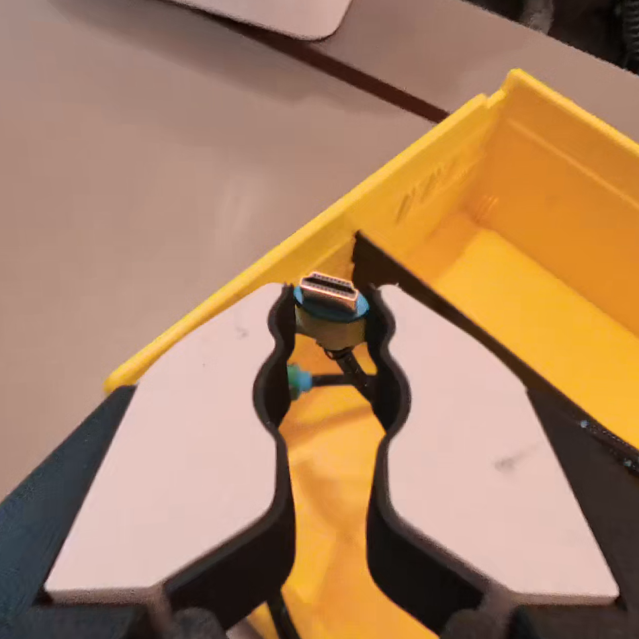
1. Depth to the spot at (486, 445), please. Give it in millimeters. Digits only.
82
2. What depth does the camera see the spot at (239, 107) at? Give it in millimeters. Digits only.
419
3. From where this photo was taken, how far away is the spot at (5, 156)? Give it in millimeters. Digits only.
372
4. in the picture how much farther away the spot at (305, 214) is than the spot at (370, 310)
Give it in millimeters. Digits only.
243
5. What distance separates the spot at (148, 60) from the camera? Give it in millimeters. Digits only.
435
6. Looking at this photo, what's the depth of the spot at (39, 111)? Give it in millimeters. Digits only.
396
